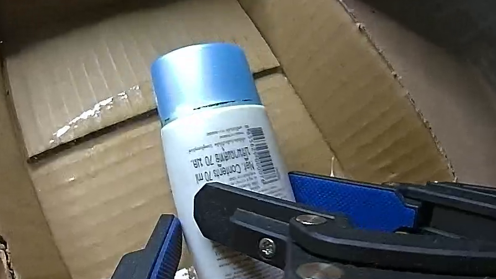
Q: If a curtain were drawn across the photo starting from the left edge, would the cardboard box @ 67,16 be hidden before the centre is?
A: yes
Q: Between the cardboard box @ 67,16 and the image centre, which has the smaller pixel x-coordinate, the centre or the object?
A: the object
